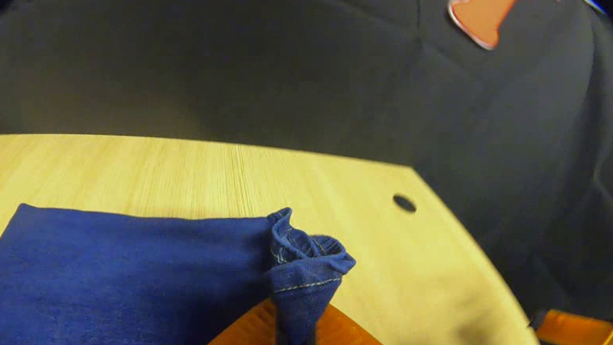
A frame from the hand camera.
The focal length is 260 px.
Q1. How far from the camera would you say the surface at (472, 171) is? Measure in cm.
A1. About 50.1 cm

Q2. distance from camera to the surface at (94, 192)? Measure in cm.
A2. About 23.5 cm

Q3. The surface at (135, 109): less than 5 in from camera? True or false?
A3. False

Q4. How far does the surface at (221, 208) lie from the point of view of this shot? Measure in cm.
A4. About 29.0 cm

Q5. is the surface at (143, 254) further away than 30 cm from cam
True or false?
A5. False

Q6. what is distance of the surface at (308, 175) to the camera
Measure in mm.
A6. About 407 mm

